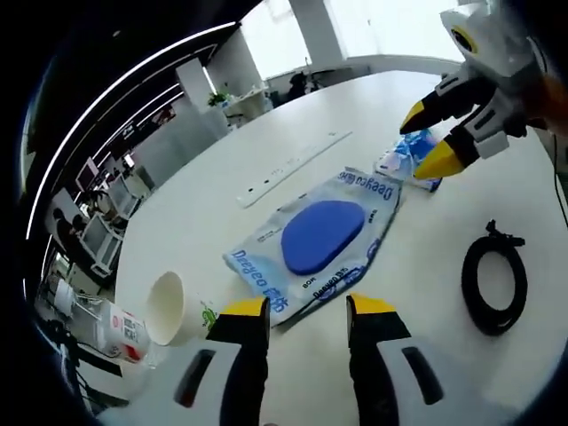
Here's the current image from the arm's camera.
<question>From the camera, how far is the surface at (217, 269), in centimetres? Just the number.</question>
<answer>23.7</answer>
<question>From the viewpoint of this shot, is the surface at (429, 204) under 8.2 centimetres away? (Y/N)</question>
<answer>N</answer>
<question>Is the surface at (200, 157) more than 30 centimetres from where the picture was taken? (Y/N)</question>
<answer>Y</answer>
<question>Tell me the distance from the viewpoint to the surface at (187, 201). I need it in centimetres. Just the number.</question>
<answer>42.3</answer>
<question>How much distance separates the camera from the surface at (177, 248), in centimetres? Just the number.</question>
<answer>30.2</answer>
